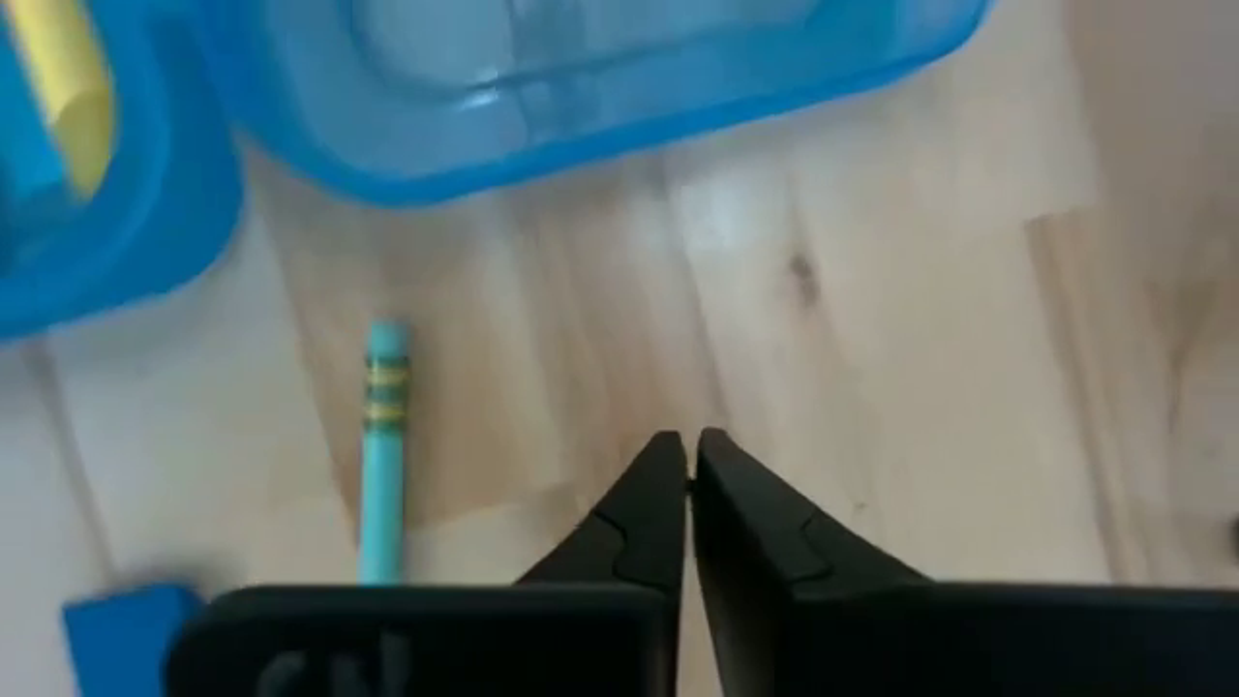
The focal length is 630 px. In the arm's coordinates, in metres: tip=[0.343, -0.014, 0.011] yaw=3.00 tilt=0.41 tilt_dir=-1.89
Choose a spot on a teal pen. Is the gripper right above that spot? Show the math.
Teal pen: at (384, 446)
Spot straight below the gripper: (671, 446)
Error right in the image: about -0.056 m
Error up in the image: about 0.001 m
Image right, in the arm's axes = (cos(yaw), sin(yaw)) = (cos(3.00), sin(3.00)) = (-0.990, 0.141)
Image up, in the arm's axes = (-sin(yaw), cos(yaw)) = (-0.141, -0.990)
Move = error right * image right + error up * image up = -0.056 * (-0.990, 0.141) + 0.001 * (-0.141, -0.990) = (0.055, -0.009) m
Goal = tip + move = (0.343, -0.014) + (0.055, -0.009) = (0.398, -0.023) m
Distance to move = sqrt(0.055^2 + (-0.009)^2) = 0.056 m
Lined up (within 0.02 m)? 0.056 >= 0.02, so no
